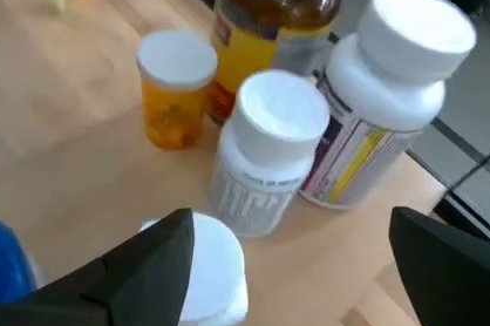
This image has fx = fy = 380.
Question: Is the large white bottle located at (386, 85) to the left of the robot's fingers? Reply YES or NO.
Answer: NO

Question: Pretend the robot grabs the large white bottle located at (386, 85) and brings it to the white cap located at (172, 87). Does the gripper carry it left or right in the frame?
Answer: left

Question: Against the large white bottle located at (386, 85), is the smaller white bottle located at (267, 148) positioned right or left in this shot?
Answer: left

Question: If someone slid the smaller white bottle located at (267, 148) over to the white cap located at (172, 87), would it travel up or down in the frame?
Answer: up

